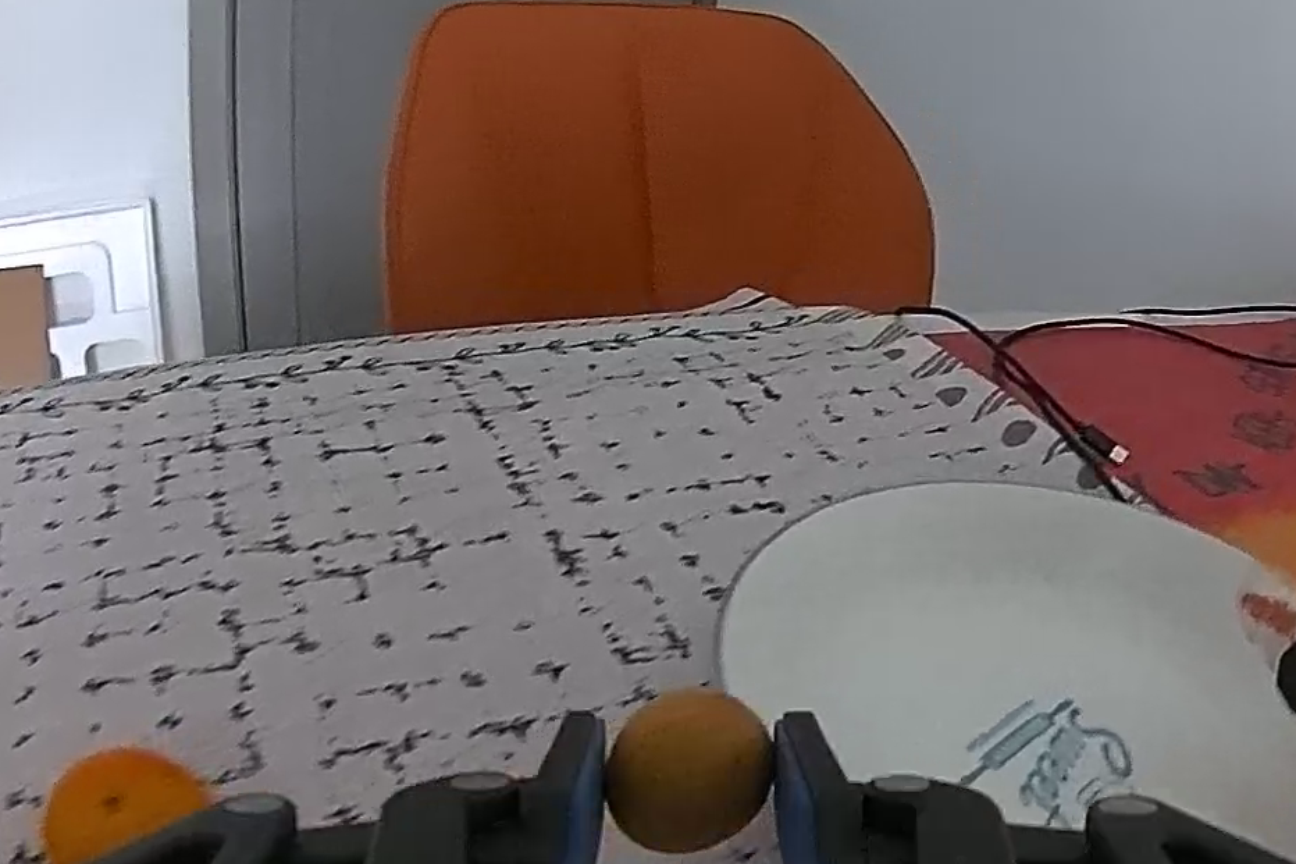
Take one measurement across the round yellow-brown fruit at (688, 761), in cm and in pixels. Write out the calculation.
Physical size: about 2.3 cm
Edge pixels: (688, 689), (688, 852)
Size in pixels = 852 - 689 = 163 px
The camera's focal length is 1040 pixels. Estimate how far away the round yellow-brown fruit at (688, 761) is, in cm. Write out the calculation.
Distance from the camera = focal length * physical size / size in pixels = 1040 * 2.3 / 163 = 14.7 cm
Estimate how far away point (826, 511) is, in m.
0.312
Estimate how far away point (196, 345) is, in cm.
155.0
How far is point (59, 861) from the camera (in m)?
0.183
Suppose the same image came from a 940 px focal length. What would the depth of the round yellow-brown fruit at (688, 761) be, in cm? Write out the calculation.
Distance from the camera = focal length * physical size / size in pixels = 940 * 2.3 / 163 = 13.3 cm
